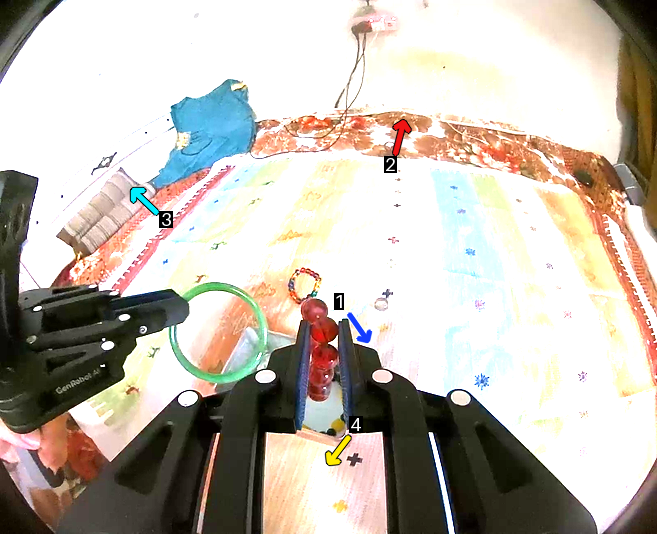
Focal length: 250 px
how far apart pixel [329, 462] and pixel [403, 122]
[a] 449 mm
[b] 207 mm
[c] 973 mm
c
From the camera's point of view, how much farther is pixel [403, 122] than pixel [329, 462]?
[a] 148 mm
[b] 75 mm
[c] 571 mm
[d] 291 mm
c
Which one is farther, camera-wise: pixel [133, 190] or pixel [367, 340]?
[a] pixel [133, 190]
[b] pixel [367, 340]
a
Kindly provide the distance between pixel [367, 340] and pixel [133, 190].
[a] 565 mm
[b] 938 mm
b
